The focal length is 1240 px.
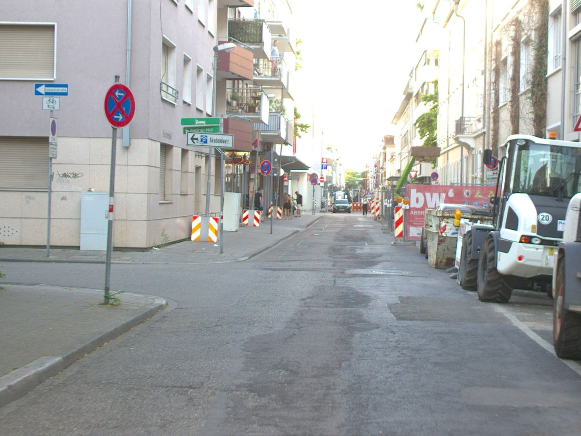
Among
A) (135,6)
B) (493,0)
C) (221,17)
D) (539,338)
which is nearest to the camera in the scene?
(539,338)

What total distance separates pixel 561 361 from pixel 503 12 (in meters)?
51.1

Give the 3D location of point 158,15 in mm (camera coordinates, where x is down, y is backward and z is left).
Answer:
(-4959, -30590, 3238)

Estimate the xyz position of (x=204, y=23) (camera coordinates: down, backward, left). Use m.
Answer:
(-6.02, -38.76, 2.67)

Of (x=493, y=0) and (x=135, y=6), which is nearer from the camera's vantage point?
(x=135, y=6)

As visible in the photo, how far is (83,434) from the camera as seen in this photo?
303 inches

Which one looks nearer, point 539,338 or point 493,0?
point 539,338

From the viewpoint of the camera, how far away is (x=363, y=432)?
767 cm

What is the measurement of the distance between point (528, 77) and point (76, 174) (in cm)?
2467

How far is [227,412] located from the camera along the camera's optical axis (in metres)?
8.48

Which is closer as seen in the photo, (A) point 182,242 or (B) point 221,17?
(A) point 182,242

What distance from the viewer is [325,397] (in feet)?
29.6

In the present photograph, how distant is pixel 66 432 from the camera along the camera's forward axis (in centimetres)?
775

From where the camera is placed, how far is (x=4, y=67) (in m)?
31.0

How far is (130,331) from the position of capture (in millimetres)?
13591

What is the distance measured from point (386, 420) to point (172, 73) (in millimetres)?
24980

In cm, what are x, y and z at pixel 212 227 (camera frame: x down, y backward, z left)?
(31, -3830, 238)

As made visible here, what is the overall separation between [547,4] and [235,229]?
13.6 m

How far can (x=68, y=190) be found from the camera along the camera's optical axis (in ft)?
101

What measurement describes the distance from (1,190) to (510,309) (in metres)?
17.9

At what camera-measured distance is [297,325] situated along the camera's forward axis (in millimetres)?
13633

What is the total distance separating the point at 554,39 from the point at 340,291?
26.4 metres

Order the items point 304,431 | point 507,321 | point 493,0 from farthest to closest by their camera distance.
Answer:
point 493,0, point 507,321, point 304,431
